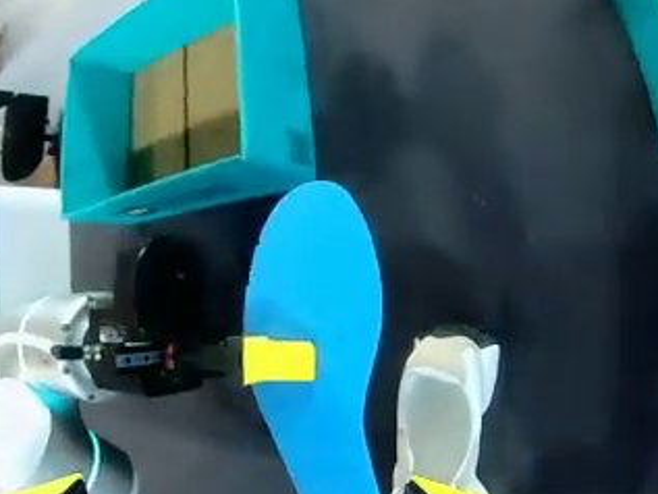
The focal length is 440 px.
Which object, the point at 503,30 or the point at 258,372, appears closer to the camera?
the point at 258,372

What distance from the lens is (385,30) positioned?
500 mm

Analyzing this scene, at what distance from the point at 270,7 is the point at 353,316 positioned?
0.43 m

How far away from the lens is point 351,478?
0.768 ft

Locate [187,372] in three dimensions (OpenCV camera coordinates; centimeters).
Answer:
(-8.9, 7.9, 26.0)

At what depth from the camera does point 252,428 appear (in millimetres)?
563

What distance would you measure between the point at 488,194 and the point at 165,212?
452 millimetres

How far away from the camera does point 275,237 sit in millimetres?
272

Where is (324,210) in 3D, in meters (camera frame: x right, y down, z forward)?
(-0.002, -0.022, 0.262)

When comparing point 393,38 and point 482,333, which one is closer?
point 482,333

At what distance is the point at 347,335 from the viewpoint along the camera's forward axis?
0.24 metres

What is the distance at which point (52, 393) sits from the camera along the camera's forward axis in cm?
32.9

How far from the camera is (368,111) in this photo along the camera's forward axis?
0.51 meters

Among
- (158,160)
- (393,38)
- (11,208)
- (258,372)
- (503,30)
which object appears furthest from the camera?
(11,208)

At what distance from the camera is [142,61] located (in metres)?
0.67

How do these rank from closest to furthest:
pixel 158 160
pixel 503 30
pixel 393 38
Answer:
pixel 503 30, pixel 393 38, pixel 158 160

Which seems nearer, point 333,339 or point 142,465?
point 333,339

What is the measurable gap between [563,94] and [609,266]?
18.1cm

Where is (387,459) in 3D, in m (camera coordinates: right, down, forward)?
(0.077, 0.246, 0.472)

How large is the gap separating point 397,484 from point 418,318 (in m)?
0.18

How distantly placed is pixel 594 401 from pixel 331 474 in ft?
1.01

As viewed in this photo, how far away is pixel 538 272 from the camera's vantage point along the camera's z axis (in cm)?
41.3

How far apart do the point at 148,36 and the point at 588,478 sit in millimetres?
837
